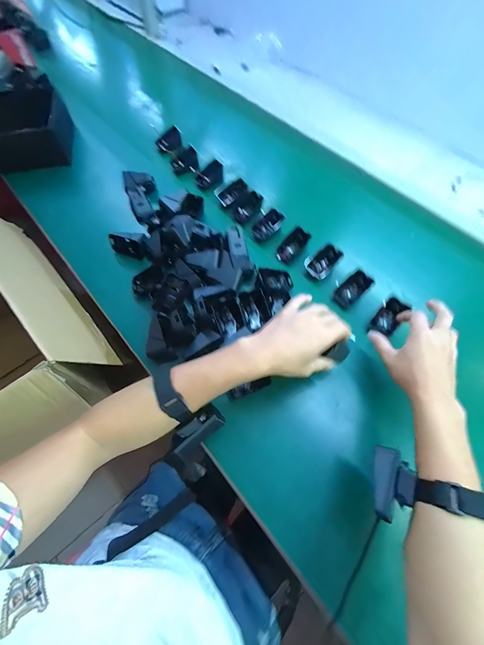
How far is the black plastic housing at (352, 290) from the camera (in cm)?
50.4
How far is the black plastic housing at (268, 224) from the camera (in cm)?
57.2
